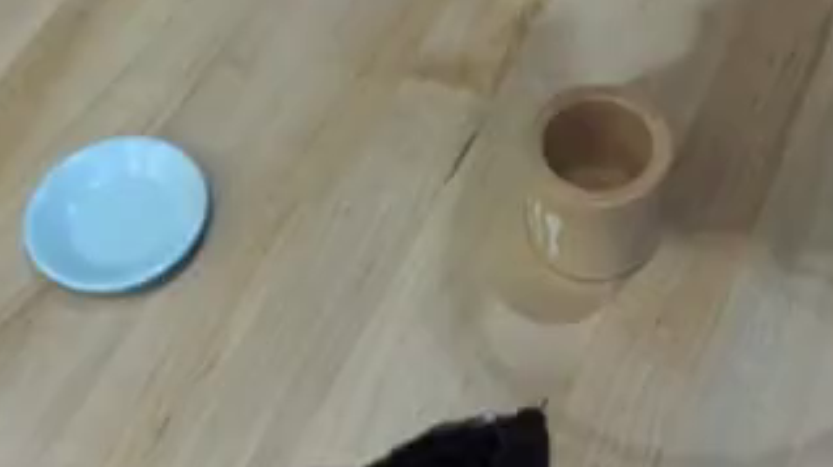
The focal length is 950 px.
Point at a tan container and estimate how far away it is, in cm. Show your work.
Position in the image: (601, 134)
Opposite edges: (586, 280), (610, 88)
Span in the image = sqrt((610 - 586)^2 + (280 - 88)^2) = 193 px
Real span ≈ 7.8 cm
Distance from the camera = focal length * real span / span in the image = 950 * 7.8 / 193 = 38.4 cm
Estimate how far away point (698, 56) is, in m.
0.46
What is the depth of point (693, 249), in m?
0.41
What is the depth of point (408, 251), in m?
0.42
